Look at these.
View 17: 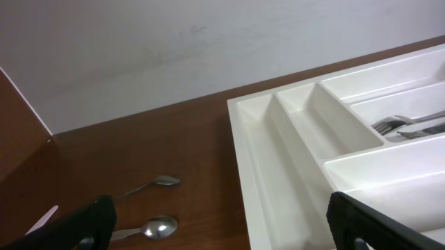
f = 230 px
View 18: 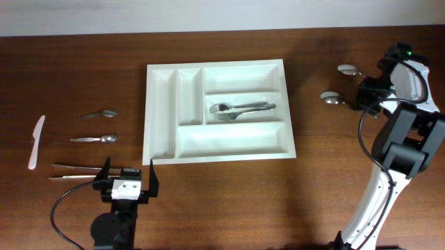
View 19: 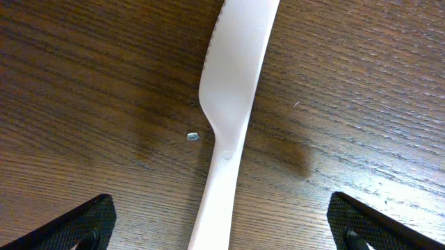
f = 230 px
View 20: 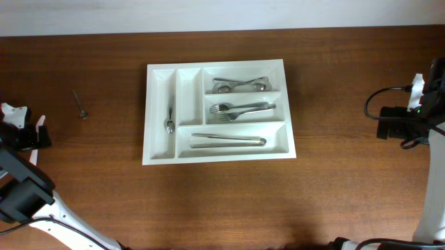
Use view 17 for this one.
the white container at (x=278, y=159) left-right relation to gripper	right
